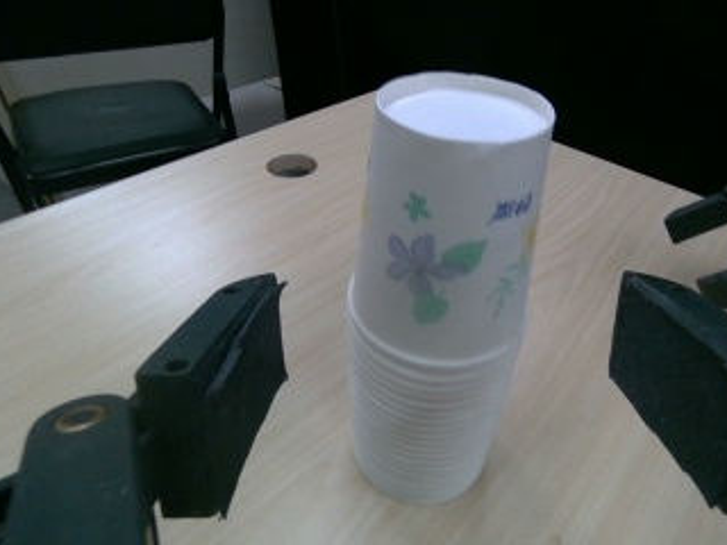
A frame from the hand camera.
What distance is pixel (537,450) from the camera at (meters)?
0.259 m
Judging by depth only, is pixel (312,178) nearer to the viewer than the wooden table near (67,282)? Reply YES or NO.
NO
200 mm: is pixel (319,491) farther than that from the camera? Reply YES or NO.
YES
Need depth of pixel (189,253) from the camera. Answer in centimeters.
38.8 cm
